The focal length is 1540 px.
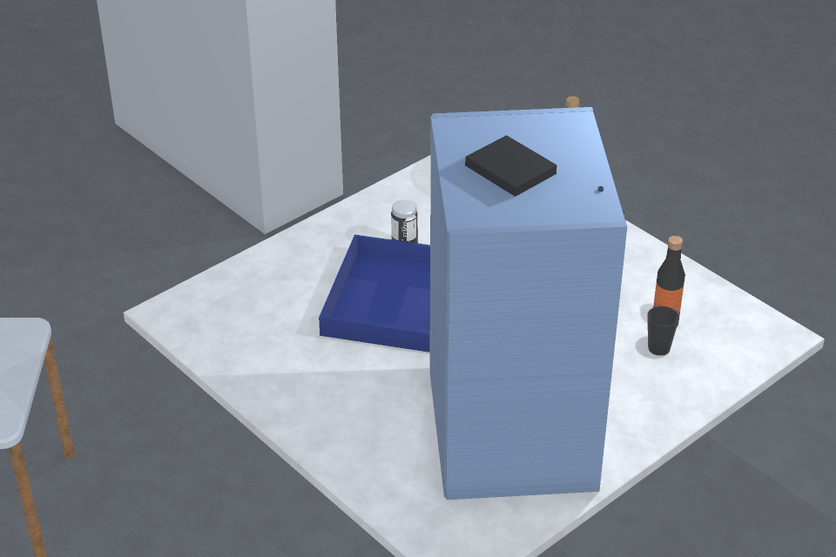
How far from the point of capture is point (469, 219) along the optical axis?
2.636 m

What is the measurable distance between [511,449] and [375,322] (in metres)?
0.604

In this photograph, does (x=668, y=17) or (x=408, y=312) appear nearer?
(x=408, y=312)

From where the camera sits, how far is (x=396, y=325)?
11.211 ft

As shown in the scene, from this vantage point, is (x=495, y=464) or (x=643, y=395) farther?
(x=643, y=395)

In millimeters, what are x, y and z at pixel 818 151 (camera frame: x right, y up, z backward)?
(1353, 428, -5192)

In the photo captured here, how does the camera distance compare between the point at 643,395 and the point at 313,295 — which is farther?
the point at 313,295

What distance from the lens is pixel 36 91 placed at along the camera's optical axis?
18.034 ft

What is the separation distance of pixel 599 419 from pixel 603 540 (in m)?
1.034

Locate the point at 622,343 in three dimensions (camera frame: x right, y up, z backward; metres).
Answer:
(0.449, -0.143, -3.375)

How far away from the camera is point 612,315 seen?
2.743m

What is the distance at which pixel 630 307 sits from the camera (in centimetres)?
346.9

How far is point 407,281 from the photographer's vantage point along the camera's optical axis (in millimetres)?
3538

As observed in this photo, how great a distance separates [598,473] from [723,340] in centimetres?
55.4

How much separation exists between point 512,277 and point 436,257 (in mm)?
273

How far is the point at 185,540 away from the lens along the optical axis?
385.9 centimetres

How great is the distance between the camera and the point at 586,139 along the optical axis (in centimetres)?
282.6
